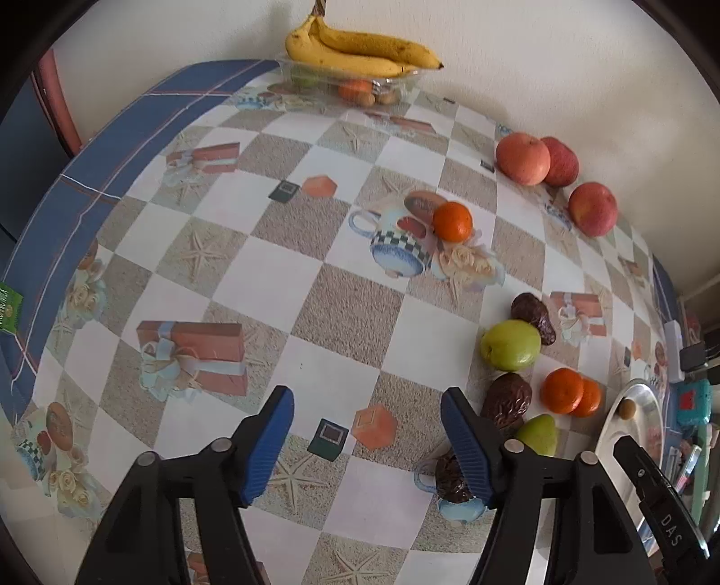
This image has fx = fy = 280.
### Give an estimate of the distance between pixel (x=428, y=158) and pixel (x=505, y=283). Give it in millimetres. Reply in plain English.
Just about 158 millimetres.

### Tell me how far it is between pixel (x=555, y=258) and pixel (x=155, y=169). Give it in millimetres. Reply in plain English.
I'd say 456 millimetres.

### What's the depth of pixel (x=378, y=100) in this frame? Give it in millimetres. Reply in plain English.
Its depth is about 291 millimetres.

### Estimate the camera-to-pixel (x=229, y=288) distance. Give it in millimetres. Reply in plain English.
The camera is 187 millimetres from pixel (x=229, y=288).

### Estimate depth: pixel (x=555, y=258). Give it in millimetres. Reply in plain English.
The camera is 247 millimetres from pixel (x=555, y=258).

